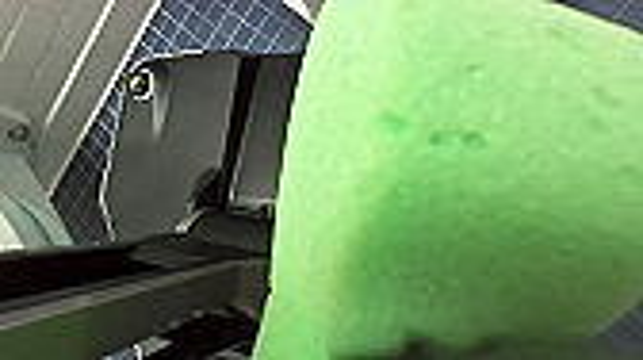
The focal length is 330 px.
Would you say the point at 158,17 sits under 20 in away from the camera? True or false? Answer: False.
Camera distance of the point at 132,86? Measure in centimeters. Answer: 54.9 cm.
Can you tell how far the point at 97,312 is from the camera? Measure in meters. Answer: 0.153 m.
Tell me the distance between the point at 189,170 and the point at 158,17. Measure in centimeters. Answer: 66.1 cm.
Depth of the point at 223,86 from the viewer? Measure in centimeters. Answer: 50.8 cm.
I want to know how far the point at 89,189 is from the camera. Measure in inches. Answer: 38.8 in.
